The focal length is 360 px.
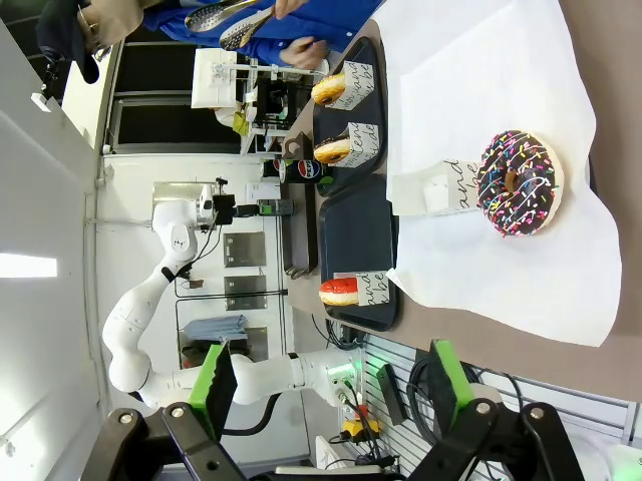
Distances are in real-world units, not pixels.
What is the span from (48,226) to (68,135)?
3.034ft

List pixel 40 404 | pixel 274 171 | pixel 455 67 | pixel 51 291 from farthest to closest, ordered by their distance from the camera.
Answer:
pixel 51 291, pixel 40 404, pixel 274 171, pixel 455 67

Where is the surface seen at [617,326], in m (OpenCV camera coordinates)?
(0.239, 0.064, 0.218)

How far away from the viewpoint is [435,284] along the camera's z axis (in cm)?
41.7

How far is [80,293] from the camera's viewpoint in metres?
3.085

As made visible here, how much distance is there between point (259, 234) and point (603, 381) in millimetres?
4261

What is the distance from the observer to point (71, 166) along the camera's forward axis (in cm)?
288.4

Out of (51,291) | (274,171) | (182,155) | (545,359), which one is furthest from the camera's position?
(182,155)

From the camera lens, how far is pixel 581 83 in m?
0.218

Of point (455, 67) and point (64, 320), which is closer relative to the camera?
point (455, 67)

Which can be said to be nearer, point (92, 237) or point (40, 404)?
point (40, 404)

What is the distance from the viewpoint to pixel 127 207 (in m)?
3.712

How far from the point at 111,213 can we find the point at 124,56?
76.84 inches

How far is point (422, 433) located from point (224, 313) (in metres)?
3.714

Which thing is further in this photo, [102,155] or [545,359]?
[102,155]

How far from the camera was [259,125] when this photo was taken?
2527mm

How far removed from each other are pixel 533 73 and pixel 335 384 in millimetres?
957

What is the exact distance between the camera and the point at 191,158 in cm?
399.2

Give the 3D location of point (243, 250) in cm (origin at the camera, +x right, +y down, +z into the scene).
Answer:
(-94.0, 2.9, 428.3)

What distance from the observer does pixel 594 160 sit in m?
0.234

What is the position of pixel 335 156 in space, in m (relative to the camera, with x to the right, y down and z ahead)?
(0.024, -0.155, 0.606)

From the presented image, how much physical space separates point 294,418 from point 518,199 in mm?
3899

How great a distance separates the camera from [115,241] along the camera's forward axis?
3.644 metres
